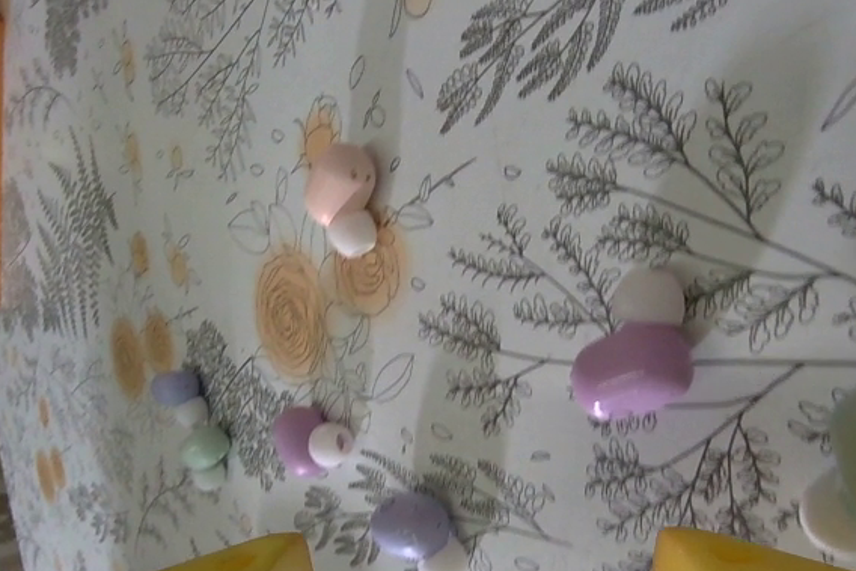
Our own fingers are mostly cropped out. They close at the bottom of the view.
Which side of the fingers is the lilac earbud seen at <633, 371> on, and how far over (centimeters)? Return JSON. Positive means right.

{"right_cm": 2.4}

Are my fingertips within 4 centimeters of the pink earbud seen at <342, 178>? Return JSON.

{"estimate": false}

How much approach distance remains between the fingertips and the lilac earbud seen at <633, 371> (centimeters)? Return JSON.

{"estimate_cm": 1.4}

